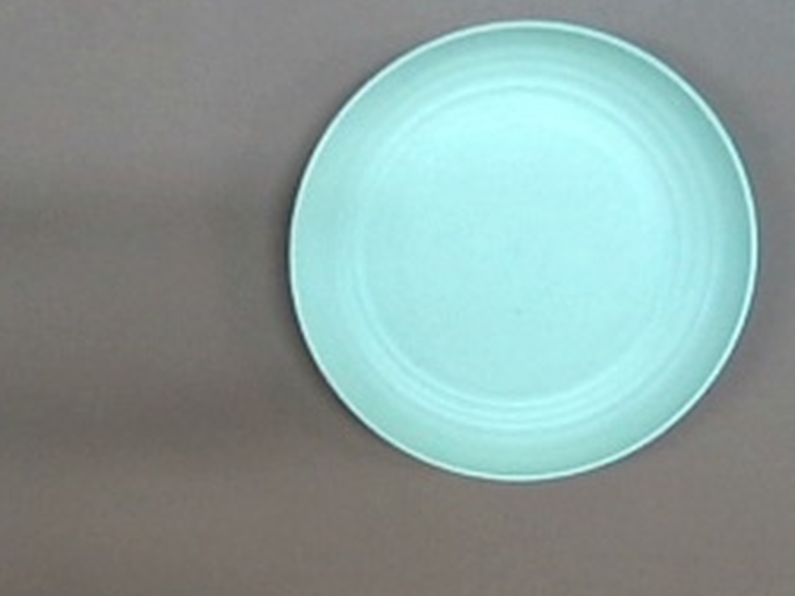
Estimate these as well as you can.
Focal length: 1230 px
1. Would you mind estimating how wide the pale green plastic plate is? A rough figure will do. Reply in plain English.
That'd be about 222 millimetres.
2. How far is the pale green plastic plate from me, looking through this camera? A rough figure will do. Reply in plain English.
The camera is 602 millimetres from the pale green plastic plate.
